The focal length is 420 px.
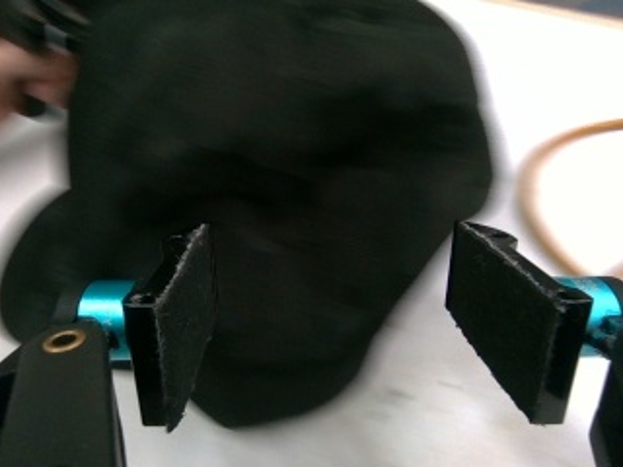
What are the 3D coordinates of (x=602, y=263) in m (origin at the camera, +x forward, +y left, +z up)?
(0.185, -0.123, -0.013)

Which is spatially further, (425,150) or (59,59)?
(59,59)

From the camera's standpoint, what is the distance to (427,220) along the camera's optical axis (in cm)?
13.1

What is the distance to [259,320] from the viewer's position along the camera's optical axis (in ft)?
0.42

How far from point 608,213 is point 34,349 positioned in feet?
0.76

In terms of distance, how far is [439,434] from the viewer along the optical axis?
141mm

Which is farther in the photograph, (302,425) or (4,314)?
(4,314)

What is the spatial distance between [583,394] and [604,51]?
27.6 centimetres

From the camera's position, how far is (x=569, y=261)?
0.18 meters

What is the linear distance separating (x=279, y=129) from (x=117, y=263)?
6.8cm

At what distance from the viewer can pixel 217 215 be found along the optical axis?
0.13 meters

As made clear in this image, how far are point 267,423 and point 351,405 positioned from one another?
3.0 cm

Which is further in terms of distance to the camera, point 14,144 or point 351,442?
point 14,144

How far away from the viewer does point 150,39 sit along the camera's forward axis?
12.6 cm

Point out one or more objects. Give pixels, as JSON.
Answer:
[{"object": "blurred cap", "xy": [287, 146]}]

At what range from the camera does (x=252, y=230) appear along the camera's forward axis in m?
0.13

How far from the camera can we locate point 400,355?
163 mm

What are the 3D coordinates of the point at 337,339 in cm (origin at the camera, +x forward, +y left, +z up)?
(13.1, -0.8, -3.3)
